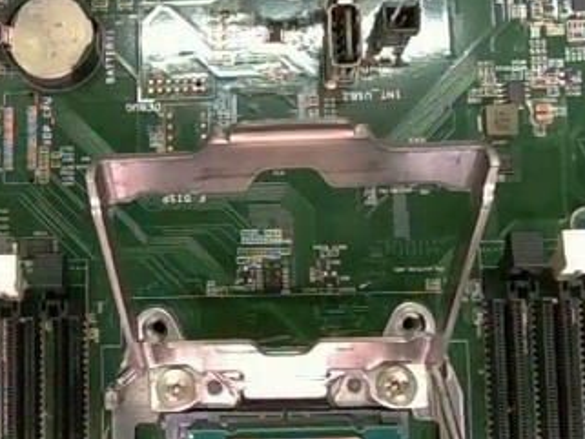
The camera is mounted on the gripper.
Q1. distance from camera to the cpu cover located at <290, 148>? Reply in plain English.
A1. From the lens, the cpu cover located at <290, 148> is about 102 millimeters away.

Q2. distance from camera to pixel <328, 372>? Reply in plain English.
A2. From the lens, pixel <328, 372> is about 153 millimeters away.

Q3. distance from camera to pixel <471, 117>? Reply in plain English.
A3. From the lens, pixel <471, 117> is about 167 millimeters away.

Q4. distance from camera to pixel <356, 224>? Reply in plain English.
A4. From the lens, pixel <356, 224> is about 163 millimeters away.

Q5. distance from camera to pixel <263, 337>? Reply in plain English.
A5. From the lens, pixel <263, 337> is about 160 millimeters away.

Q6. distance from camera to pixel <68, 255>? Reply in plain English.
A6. From the lens, pixel <68, 255> is about 159 millimeters away.

